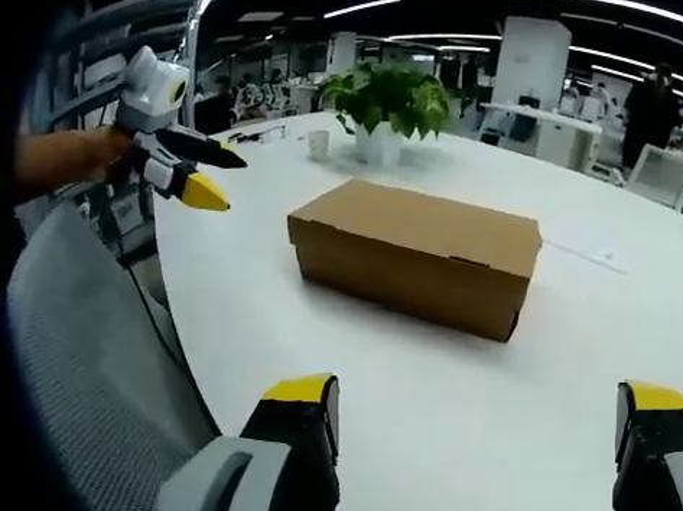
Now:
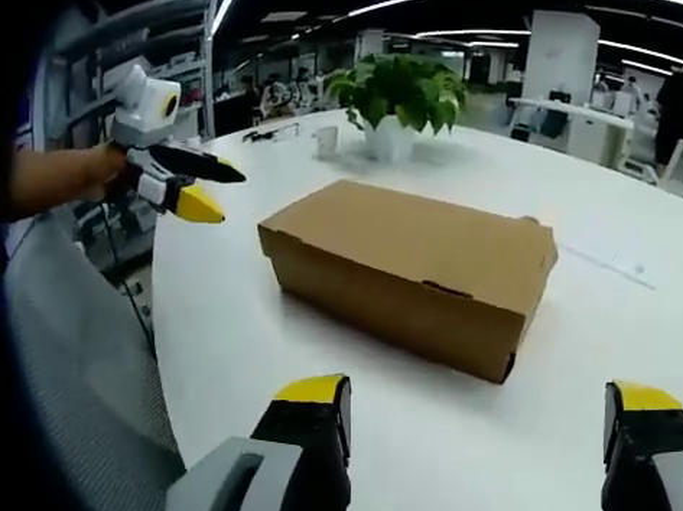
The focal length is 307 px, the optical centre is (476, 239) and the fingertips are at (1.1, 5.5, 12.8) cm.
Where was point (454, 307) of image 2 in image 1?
[471, 277]
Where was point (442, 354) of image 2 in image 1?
[455, 320]
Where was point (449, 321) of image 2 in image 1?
[467, 289]
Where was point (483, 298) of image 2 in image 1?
[497, 267]
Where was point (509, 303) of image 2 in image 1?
[516, 271]
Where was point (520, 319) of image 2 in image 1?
[525, 282]
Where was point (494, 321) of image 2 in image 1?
[502, 287]
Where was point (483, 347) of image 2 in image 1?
[491, 310]
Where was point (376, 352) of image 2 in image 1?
[399, 324]
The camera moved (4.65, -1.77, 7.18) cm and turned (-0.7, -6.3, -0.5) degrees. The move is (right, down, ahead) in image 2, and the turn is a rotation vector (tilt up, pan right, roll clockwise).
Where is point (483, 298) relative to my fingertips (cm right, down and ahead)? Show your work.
Same point in image 1: (497, 267)
Lens distortion: small
Corrected for the turn = (497, 267) rotated by (0.7, 6.3, 0.5) degrees = (531, 264)
Shift in x = 531 - 483 = 48 px
Pixels from centre = 531 - 476 = 55 px
Depth = (focal length × move right - pixels from centre × move ahead) / shift = (307 × 4.65 - 55 × 7.18) / 48 = (1427.55 - 394.9) / 48 = 1032.65 / 48 = 21.5 cm
Right of the camera = (x - centre x) × depth / focal length = (483 - 476) × 21.5 / 307 = 0.5 cm
Down from the camera = (y - centre y) × depth / focal length = (298 - 239) × 21.5 / 307 = 4.1 cm
Offset = (right, down, depth) - fingertips = (0.5, 4.1, 21.5) - (1.1, 5.5, 12.8) = (-0.6, -1.4, 8.7) cm
Would closing now pinch that exact spot? no
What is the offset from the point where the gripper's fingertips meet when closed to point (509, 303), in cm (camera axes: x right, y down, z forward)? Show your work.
Same point in image 1: (516, 271)
Lens distortion: small
Corrected for the turn = (516, 271) rotated by (0.7, 6.3, 0.5) degrees = (551, 268)
Shift in x = 551 - 509 = 42 px
Pixels from centre = 551 - 476 = 75 px
Depth = (focal length × move right - pixels from centre × move ahead) / shift = (307 × 4.65 - 75 × 7.18) / 42 = (1427.55 - 538.5) / 42 = 889.05 / 42 = 21.2 cm
Right of the camera = (x - centre x) × depth / focal length = (509 - 476) × 21.2 / 307 = 2.3 cm
Down from the camera = (y - centre y) × depth / focal length = (303 - 239) × 21.2 / 307 = 4.4 cm
Offset = (right, down, depth) - fingertips = (2.3, 4.4, 21.2) - (1.1, 5.5, 12.8) = (1.2, -1.1, 8.4) cm
Would closing now pinch that exact spot? no
